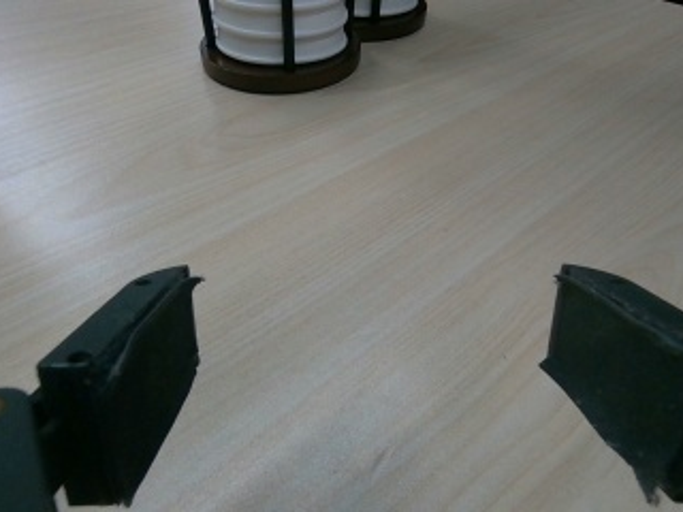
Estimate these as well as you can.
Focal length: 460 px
depth to the point at (227,346) (centimetres): 15.7
est. distance the point at (227,346) to the point at (652,90) (centimetres): 31.0
the point at (607,107) distance to camera (centimetres): 28.1
